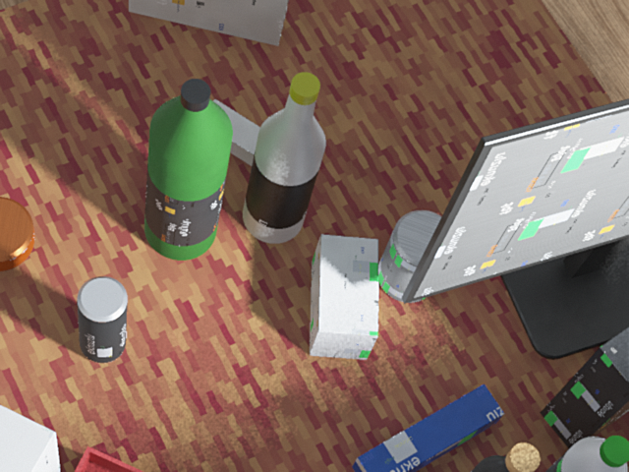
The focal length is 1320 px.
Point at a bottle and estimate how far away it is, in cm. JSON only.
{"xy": [186, 172], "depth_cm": 138.7}
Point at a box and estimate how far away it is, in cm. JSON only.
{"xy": [344, 297], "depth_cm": 150.7}
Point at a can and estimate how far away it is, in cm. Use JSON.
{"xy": [102, 319], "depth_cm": 139.5}
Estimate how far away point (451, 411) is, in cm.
150.5
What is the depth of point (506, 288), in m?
1.624
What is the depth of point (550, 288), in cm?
162.5
